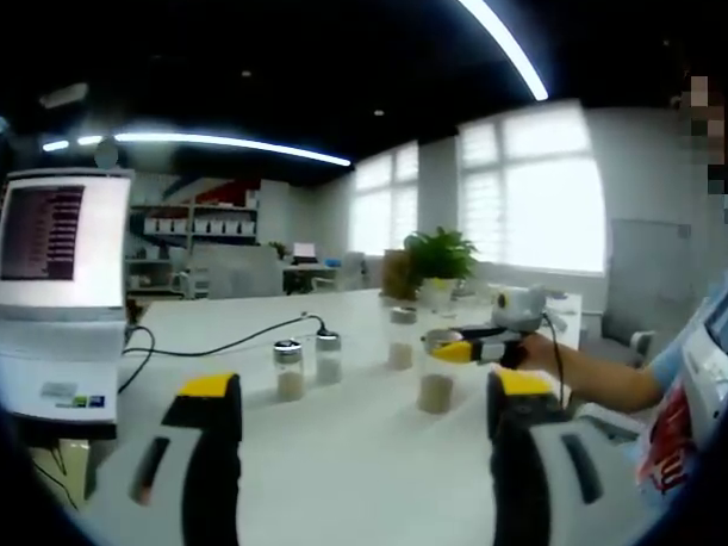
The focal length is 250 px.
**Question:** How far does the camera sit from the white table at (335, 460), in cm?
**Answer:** 22.8 cm

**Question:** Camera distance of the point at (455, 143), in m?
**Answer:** 2.679 m

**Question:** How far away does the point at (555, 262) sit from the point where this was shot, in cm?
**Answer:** 187.1 cm

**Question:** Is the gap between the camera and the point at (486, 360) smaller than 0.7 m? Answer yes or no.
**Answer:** Yes

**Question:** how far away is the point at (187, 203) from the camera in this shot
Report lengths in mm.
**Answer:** 4005 mm

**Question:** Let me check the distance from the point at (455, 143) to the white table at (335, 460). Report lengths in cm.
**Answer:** 329.2 cm

